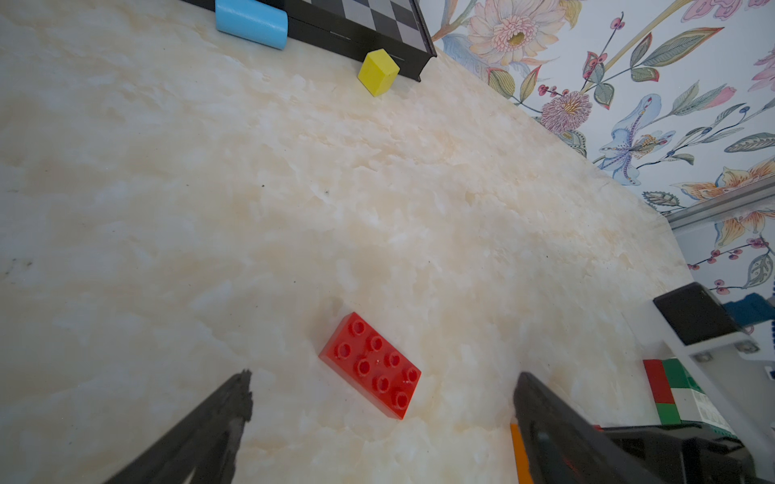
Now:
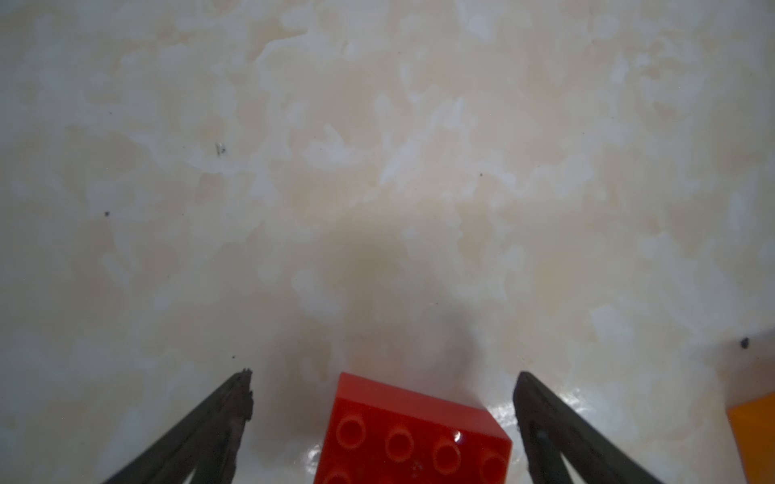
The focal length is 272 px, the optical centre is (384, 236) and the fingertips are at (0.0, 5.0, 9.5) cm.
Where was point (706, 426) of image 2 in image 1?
[501, 429]
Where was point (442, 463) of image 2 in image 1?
[392, 361]
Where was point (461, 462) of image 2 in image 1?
[399, 368]
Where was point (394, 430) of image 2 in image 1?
[376, 336]
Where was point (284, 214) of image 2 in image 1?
[343, 231]
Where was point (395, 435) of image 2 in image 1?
[376, 338]
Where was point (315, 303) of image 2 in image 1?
[344, 278]
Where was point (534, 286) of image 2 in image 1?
[440, 320]
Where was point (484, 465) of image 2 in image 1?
[409, 373]
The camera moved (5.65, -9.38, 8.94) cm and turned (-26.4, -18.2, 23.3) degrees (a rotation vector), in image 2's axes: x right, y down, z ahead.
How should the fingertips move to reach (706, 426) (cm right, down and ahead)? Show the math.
Same point in image 1: (501, 429)
Lens distortion: small
With the camera's turn undone = (501, 429) rotated by (26.4, 18.2, -23.3) degrees = (642, 225)
Shift in y = 225 - 426 = -201 px
Pixels from centre = 225 - 236 = -11 px
Depth = (focal length × move down - pixels from centre × move ahead) / shift = (272 × (-9.38) - (-11) × 8.94) / (-201) = (-2551.36 - (-98.34)) / (-201) = -2453.02 / (-201) = 12.2 cm
Right of the camera ≈ 14.5 cm
Down from the camera ≈ 8.0 cm
From the fingertips = (right, down, depth) - fingertips = (14.5, 8.0, 12.2) - (0.0, 5.0, 9.5) = (14.5, 3.0, 2.7) cm
Is that point where the fingertips would close? no
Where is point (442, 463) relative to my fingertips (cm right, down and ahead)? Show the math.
Same point in image 1: (392, 361)
Lens distortion: small
With the camera's turn undone = (392, 361) rotated by (26.4, 18.2, -23.3) degrees = (501, 204)
Shift in y = 204 - 463 = -259 px
Pixels from centre = 204 - 236 = -32 px
Depth = (focal length × move down - pixels from centre × move ahead) / shift = (272 × (-9.38) - (-32) × 8.94) / (-259) = (-2551.36 - (-286.08)) / (-259) = -2265.28 / (-259) = 8.7 cm
Right of the camera ≈ 1.9 cm
Down from the camera ≈ 6.8 cm
From the fingertips = (right, down, depth) - fingertips = (1.9, 6.8, 8.7) - (0.0, 5.0, 9.5) = (1.9, 1.8, -0.8) cm
Is that point where the fingertips would close? maybe
